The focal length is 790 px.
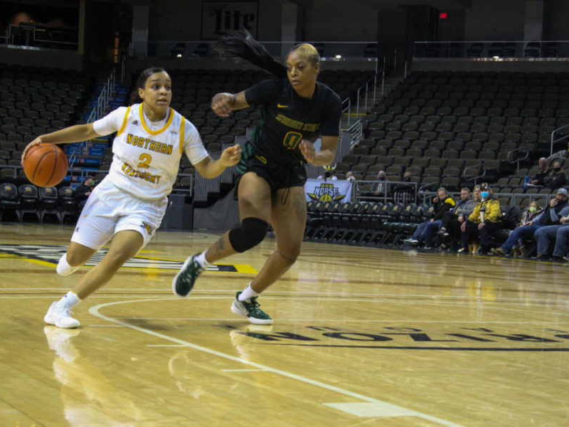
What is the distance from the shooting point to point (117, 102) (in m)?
29.6

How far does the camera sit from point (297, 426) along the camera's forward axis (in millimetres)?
2377

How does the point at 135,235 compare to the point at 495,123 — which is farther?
the point at 495,123

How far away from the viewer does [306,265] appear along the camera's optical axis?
9.93 metres

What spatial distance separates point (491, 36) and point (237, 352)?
90.4ft

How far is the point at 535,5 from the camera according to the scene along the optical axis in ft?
90.8

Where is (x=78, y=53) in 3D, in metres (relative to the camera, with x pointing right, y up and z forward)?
(-8.23, 6.41, 31.56)

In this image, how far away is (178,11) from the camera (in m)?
33.1

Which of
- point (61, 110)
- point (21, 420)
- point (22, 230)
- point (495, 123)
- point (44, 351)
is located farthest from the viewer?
point (61, 110)

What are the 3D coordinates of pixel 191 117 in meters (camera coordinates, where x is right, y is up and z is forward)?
(-3.13, 3.23, 26.65)

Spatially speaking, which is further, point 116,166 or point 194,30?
point 194,30

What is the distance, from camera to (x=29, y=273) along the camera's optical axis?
276 inches

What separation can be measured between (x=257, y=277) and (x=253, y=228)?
1.46ft

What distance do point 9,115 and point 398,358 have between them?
2395cm

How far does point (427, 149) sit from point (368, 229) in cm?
461

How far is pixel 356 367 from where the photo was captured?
11.1 ft

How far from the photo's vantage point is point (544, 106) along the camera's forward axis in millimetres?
22793

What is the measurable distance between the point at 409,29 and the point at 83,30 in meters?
13.0

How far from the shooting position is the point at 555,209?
45.8ft

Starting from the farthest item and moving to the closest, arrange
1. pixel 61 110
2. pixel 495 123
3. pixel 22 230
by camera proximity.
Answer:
pixel 61 110 → pixel 495 123 → pixel 22 230

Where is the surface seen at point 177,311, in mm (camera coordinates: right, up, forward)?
(-693, -634, 5119)

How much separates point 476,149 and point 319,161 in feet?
56.8

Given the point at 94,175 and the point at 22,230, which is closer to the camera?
the point at 22,230
